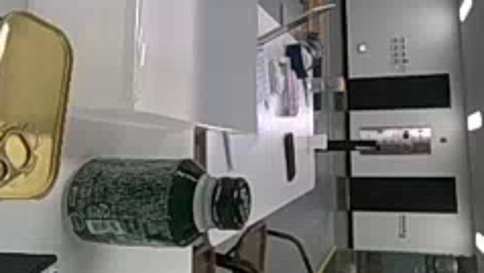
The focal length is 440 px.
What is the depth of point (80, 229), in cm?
32.6
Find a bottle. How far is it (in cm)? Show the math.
Location: (143, 202)
Edge pixels: (66, 202), (249, 202)
Apparent span = 249 − 66 = 183 px
True span ≈ 13.7 cm
Depth = focal length × true span / apparent span = 440 × 13.7 / 183 = 32.9 cm
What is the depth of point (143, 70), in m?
0.442
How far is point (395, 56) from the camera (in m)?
7.561
